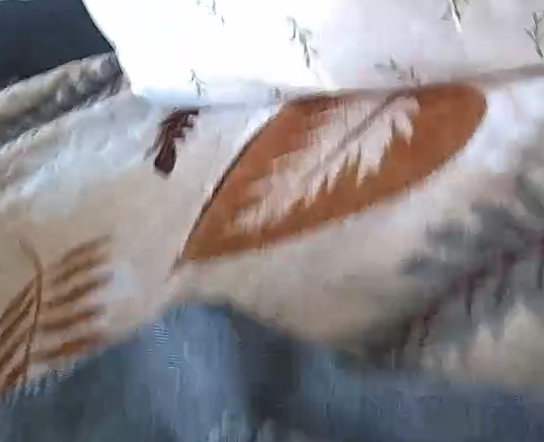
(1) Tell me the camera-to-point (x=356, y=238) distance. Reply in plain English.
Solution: About 9 inches.
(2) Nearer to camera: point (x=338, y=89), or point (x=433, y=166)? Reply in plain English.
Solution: The nearer one is point (x=433, y=166).
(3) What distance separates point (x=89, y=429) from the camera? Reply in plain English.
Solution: 7 inches from the camera.
